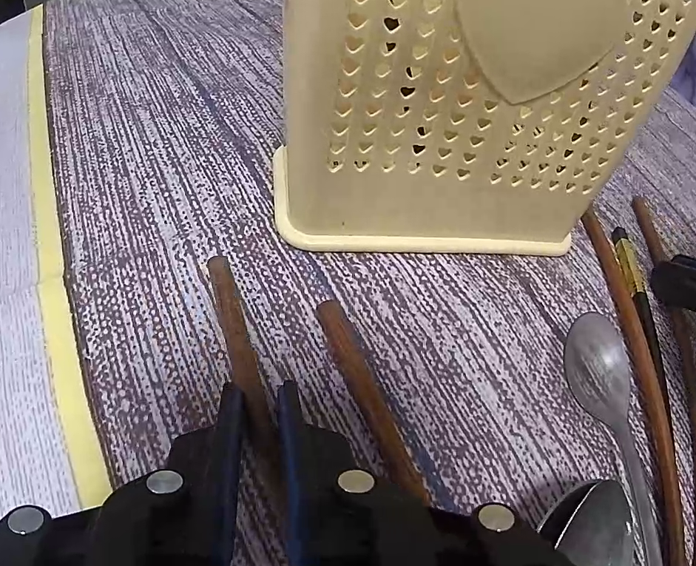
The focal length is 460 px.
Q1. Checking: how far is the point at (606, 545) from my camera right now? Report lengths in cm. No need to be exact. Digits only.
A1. 10

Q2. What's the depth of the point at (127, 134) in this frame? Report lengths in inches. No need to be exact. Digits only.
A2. 8

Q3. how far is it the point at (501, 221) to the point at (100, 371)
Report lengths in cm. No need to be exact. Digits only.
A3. 15

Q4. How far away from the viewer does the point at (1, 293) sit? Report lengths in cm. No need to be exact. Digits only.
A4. 13

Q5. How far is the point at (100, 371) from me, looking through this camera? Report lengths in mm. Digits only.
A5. 123

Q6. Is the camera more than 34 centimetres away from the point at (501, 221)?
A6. No

